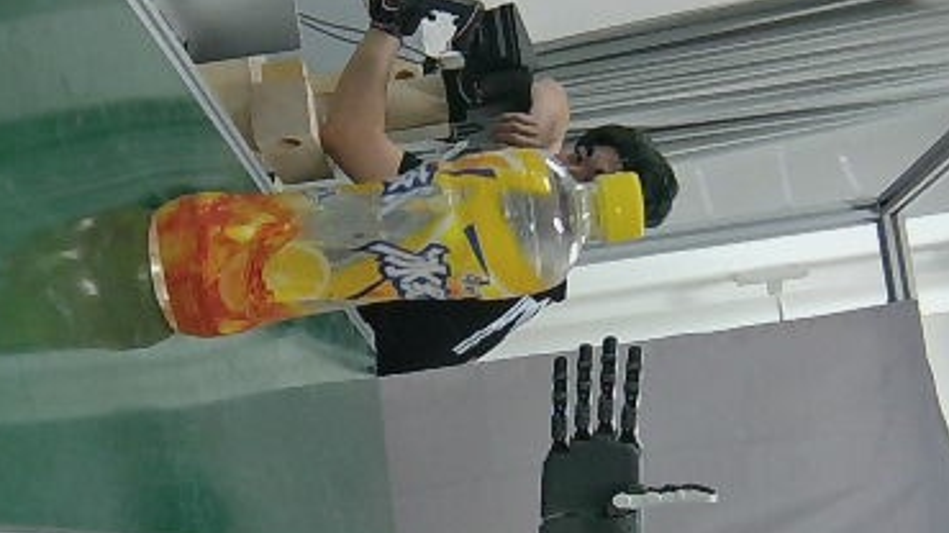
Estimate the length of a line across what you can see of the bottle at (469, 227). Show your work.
True span ≈ 22.3 cm
Opposite edges: (151, 269), (642, 205)
Span in pixels = sqrt((642 - 151)^2 + (269 - 205)^2) = 495 px
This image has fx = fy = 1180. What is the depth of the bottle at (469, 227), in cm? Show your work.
Distance = focal length * true span / span in pixels = 1180 * 22.3 / 495 = 53.2 cm
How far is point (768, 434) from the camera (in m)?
1.633
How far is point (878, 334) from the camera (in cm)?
163.4
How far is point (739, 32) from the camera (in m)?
2.652
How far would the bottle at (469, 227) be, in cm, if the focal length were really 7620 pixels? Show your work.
Distance = focal length * true span / span in pixels = 7620 * 22.3 / 495 = 343.3 cm
